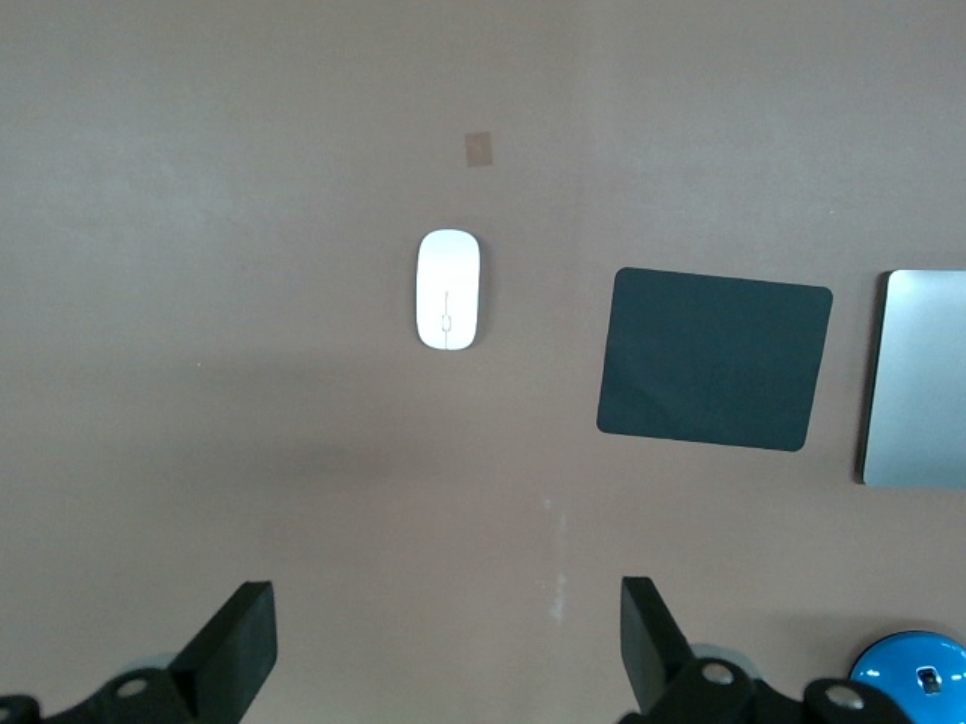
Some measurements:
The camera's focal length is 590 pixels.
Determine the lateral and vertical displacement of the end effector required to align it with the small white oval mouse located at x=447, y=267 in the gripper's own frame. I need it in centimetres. Shift 2.8 cm left and 12.2 cm up.
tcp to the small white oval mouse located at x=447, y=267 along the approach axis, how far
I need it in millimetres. Roughly 389 mm ahead of the tips.
